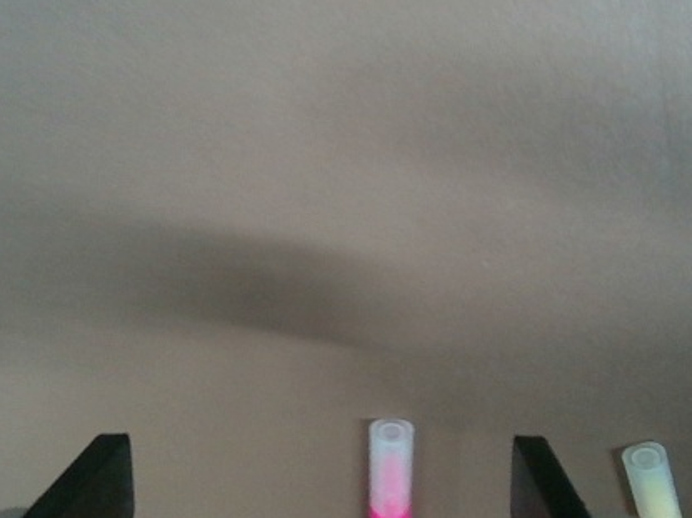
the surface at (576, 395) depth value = 0.232 meters.
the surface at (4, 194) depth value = 0.211 meters.
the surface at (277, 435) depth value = 0.244 meters.
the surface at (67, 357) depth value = 0.235 meters.
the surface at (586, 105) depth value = 0.191 meters.
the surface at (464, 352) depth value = 0.227 meters.
